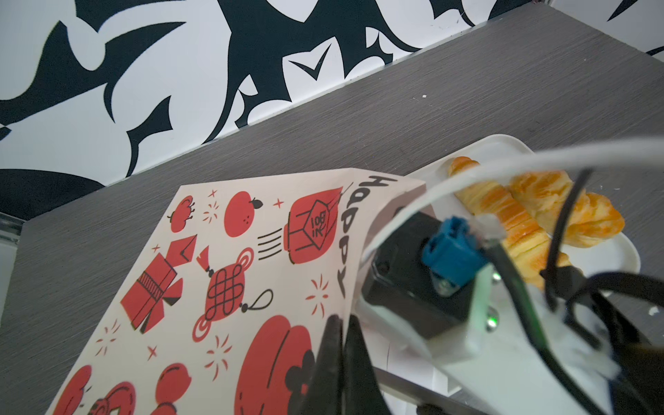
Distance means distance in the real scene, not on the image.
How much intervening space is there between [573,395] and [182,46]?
49.4 cm

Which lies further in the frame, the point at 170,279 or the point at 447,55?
the point at 447,55

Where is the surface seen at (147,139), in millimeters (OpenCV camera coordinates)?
(-340, -97, 409)

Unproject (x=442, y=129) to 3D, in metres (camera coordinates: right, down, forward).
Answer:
(0.172, -0.108, 0.390)

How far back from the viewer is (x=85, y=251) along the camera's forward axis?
348mm

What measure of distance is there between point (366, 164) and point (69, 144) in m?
0.47

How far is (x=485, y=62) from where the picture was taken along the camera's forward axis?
0.46 metres

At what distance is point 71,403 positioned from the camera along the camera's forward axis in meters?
0.18

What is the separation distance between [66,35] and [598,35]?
88.2 centimetres

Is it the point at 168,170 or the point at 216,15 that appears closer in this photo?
the point at 216,15

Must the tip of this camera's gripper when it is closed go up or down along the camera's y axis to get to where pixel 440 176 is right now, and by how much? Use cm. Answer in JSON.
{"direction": "up", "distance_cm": 8.1}

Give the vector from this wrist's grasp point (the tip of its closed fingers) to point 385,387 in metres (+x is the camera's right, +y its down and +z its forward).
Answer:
(0.033, 0.076, 0.072)

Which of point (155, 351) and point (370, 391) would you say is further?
point (155, 351)

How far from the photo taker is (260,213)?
226mm

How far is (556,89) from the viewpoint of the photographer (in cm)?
40.6

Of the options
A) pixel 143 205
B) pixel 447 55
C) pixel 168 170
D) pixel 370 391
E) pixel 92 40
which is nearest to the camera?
pixel 370 391

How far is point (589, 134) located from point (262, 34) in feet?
1.75

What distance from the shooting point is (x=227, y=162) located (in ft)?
1.33

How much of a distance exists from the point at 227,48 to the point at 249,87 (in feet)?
0.21

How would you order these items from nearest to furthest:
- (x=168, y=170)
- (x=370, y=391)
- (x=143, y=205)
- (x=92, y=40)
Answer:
1. (x=370, y=391)
2. (x=92, y=40)
3. (x=143, y=205)
4. (x=168, y=170)

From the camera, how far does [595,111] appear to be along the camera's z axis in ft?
1.23

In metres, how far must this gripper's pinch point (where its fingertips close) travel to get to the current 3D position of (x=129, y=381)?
0.20

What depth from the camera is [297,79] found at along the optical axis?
1.479 feet

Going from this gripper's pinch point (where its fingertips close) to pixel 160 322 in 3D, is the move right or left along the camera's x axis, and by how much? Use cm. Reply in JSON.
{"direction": "left", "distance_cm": 15.4}

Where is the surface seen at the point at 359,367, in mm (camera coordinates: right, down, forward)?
(6, 47, 68)

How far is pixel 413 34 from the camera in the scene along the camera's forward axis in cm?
49.4

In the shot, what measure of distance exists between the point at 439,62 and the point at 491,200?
318mm
